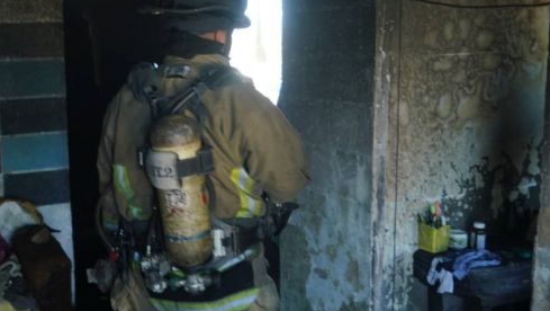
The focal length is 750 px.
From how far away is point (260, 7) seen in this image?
11.0 metres

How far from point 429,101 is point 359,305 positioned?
107 cm

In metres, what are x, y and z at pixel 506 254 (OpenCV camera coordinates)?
(1.10, 0.47, 3.77)

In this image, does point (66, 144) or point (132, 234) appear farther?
point (66, 144)

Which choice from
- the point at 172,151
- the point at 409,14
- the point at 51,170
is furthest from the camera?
the point at 51,170

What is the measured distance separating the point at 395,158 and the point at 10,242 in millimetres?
2278

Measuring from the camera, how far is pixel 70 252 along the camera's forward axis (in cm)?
492

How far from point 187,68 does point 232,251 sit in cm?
69

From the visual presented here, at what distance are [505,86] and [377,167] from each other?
0.87m

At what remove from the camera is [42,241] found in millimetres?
4111

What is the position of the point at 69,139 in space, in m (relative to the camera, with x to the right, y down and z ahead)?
(-1.49, -0.12, 5.26)

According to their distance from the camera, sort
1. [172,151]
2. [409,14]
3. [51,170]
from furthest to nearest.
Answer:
[51,170] → [409,14] → [172,151]

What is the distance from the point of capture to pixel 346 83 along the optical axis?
377 cm

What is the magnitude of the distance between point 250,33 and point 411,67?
35.5 ft

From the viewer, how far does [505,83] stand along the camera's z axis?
404cm

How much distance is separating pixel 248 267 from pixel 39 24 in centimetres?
264

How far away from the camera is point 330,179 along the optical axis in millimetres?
3972

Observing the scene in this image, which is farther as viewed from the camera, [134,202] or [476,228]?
[476,228]

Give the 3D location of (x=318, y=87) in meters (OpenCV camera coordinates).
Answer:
(0.22, -0.36, 3.98)

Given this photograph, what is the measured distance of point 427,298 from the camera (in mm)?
3987

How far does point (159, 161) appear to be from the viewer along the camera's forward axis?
2.47 meters

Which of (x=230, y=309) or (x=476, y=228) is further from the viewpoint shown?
(x=476, y=228)

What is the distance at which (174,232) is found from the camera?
257 cm
